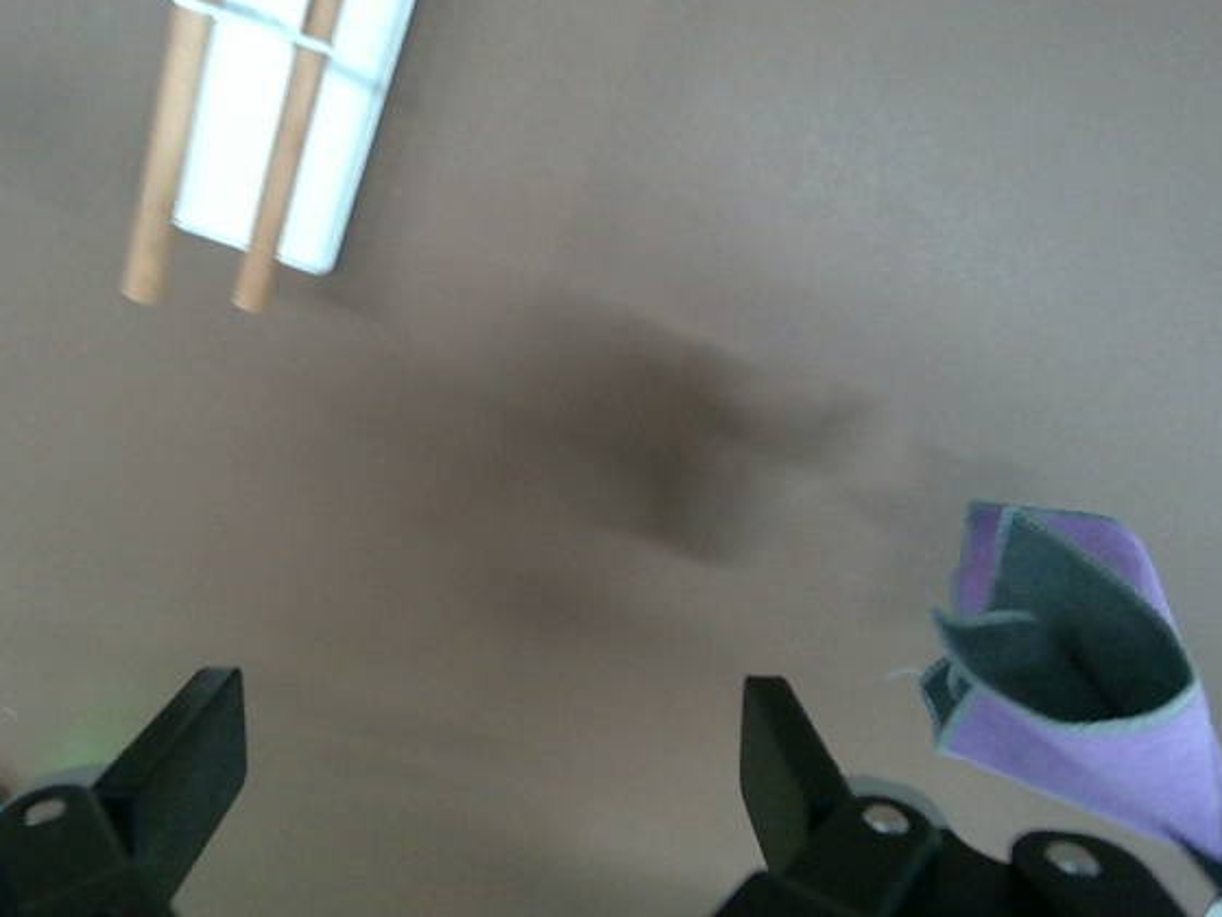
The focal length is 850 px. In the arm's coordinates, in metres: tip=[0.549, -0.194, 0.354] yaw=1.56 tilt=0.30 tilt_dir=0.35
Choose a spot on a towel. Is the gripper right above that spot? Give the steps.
Towel: pixel (1076, 667)
Spot straight below the gripper: (461, 291)
Offset right in the image ≈ 0.243 m
Offset up in the image ≈ -0.115 m
Image right, in the arm's axes = (cos(yaw), sin(yaw)) = (cos(1.56), sin(1.56)) = (0.011, 1.000)
Image up, in the arm's axes = (-sin(yaw), cos(yaw)) = (-1.000, 0.011)
Move = offset right * image right + offset up * image up = 0.243 * (0.011, 1.000) + (-0.115) * (-1.000, 0.011) = (0.118, 0.242) m
New position = tip + move = (0.549, -0.194) + (0.118, 0.242) = (0.667, 0.048) m
Distance to move = sqrt(0.118^2 + 0.242^2) = 0.269 m
Lined up (within 0.02 m)? 0.269 >= 0.02, so no
